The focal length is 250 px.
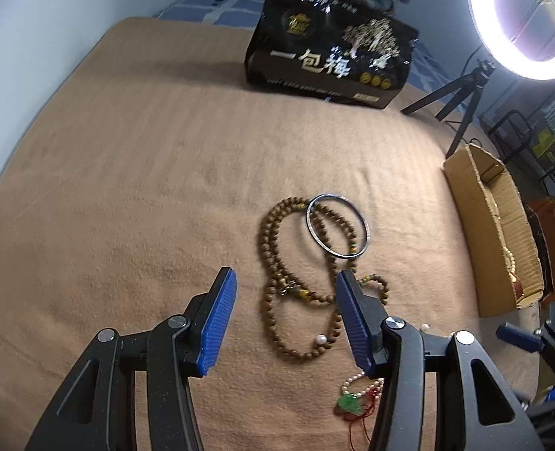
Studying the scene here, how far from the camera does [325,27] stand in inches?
9.19

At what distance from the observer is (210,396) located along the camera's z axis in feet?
0.50

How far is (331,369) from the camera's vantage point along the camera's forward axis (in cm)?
18.3

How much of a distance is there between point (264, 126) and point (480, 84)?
38.0 cm

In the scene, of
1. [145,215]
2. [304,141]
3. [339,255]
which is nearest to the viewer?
[145,215]

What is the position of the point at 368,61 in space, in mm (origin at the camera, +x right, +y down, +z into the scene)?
(127, -229, 277)

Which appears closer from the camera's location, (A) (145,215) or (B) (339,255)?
(A) (145,215)

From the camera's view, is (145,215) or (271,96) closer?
(145,215)

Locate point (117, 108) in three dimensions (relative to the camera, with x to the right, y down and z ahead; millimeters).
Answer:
(-193, -135, 227)

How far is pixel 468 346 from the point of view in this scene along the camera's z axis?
0.06 metres

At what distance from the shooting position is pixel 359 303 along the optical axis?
9.0 centimetres

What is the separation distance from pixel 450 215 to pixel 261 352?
309 millimetres

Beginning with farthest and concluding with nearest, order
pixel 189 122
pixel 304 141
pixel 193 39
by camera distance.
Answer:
1. pixel 193 39
2. pixel 304 141
3. pixel 189 122

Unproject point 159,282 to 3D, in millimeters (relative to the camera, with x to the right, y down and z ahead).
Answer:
(-93, 46, 178)

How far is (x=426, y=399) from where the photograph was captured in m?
0.18

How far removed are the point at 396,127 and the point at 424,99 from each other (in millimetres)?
100

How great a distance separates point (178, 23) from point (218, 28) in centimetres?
8.3

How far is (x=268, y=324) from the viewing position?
0.19 m

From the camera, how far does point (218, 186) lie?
224mm

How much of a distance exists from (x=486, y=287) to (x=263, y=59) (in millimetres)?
414

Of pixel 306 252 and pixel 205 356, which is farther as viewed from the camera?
pixel 306 252

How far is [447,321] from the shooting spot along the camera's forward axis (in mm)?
226

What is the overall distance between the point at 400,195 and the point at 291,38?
236mm
